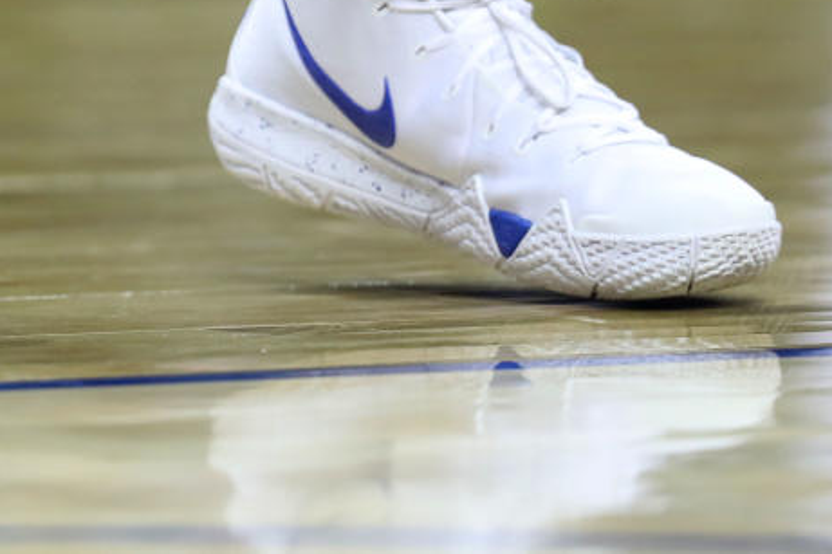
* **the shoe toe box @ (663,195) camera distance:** 167.6 cm
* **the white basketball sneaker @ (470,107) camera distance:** 175.1 cm
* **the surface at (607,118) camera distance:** 173.8 cm
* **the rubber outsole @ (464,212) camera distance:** 175.7 cm
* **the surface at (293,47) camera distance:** 183.1 cm
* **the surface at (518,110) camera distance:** 173.9 cm
